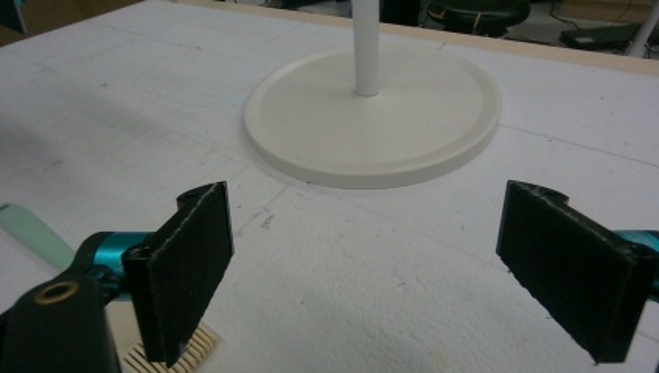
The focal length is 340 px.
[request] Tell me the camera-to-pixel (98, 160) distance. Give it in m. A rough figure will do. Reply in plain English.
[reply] About 0.27 m from the camera.
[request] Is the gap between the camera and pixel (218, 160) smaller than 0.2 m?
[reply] no
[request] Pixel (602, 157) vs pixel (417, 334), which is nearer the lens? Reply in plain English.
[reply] Pixel (417, 334), by the look of it.
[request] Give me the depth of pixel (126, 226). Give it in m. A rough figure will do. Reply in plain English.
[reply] That's 0.21 m.
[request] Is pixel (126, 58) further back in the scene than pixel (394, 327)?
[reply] yes
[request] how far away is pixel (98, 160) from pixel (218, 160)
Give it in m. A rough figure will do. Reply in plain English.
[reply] Straight line: 0.10 m.
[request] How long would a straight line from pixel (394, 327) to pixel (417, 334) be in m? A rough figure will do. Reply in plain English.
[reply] Best guess: 0.01 m.
